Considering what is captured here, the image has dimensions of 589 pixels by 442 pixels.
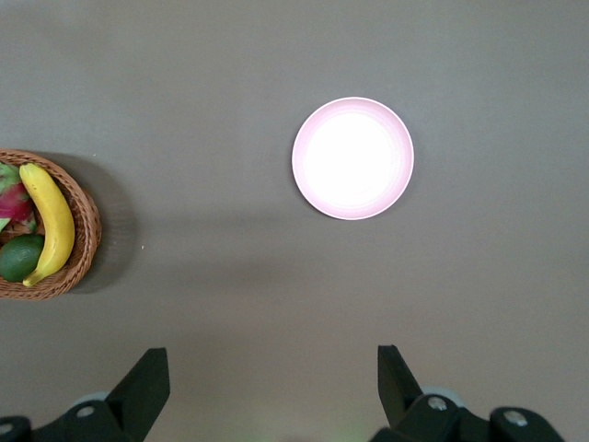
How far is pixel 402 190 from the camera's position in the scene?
588 millimetres

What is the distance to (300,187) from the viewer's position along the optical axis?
23.27 inches

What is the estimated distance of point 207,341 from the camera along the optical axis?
26.11 inches

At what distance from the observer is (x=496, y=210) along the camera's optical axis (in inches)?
23.91

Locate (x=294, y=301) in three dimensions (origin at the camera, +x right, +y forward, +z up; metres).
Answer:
(-0.005, 0.645, -0.143)

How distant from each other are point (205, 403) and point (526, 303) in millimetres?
625

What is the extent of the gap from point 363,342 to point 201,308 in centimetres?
30.6

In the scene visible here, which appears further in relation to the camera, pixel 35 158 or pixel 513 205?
pixel 513 205

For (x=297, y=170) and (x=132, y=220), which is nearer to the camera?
(x=297, y=170)

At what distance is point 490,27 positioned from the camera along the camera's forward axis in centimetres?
56.2

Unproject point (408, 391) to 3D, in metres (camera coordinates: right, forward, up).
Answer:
(0.036, 0.113, -0.054)

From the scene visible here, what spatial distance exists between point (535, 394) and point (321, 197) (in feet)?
1.79

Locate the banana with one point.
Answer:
(51,221)

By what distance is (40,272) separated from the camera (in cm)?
56.6

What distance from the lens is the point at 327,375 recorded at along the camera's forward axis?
0.67 m

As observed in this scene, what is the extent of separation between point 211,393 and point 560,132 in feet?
2.54

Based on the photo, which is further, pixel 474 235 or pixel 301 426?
pixel 301 426

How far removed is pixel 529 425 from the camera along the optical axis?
0.09 metres

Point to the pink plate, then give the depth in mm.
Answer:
(353, 158), 592 mm
